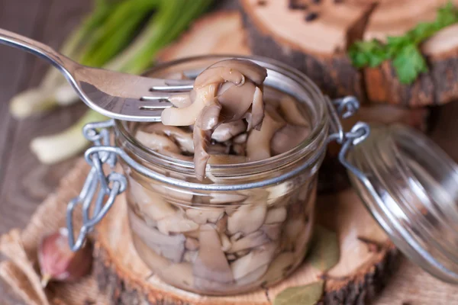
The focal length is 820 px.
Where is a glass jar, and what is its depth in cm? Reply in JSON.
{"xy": [223, 204], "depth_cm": 33.7}
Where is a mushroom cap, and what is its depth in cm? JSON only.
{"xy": [244, 69], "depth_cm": 31.9}
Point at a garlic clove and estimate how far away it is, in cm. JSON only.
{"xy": [62, 258], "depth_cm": 40.9}
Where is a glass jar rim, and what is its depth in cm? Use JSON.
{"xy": [249, 165], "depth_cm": 32.7}
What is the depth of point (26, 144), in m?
0.56
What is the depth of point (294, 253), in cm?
37.3
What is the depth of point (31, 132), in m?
0.57
